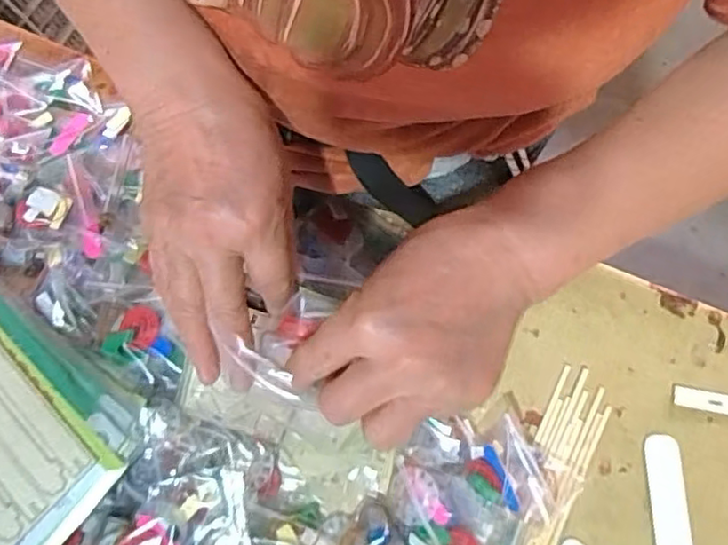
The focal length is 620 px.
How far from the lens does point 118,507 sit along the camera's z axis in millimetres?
490

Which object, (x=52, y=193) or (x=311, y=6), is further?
(x=52, y=193)

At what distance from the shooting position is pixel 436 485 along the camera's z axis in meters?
0.509

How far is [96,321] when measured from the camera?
20.01 inches

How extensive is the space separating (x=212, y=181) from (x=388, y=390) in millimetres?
124

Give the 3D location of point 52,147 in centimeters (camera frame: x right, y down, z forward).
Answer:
(-28.4, -11.7, 55.6)

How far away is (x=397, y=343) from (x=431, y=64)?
0.393 feet

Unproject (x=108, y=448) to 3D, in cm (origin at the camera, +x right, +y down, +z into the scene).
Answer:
(-17.6, 11.6, 45.7)

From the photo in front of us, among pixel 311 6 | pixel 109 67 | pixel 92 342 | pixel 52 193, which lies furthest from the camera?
pixel 52 193

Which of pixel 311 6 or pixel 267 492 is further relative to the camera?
pixel 267 492

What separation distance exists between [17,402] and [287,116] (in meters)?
0.300

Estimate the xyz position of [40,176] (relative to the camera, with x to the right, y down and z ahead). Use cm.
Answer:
(-29.0, -9.0, 55.3)

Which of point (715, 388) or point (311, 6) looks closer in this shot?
point (311, 6)

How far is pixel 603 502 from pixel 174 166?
1.415 ft

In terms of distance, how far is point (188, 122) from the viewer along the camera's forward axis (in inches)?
11.42

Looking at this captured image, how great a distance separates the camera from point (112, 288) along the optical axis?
1.678 ft

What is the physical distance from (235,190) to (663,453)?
1.395 feet

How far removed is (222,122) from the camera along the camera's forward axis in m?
0.290

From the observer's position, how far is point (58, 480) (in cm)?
45.3

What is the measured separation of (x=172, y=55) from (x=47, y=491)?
0.320 metres

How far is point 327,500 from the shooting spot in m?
0.542

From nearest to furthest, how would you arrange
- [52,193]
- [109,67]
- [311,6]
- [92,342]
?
[311,6], [109,67], [92,342], [52,193]

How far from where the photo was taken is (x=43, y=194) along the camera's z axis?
54.4 cm
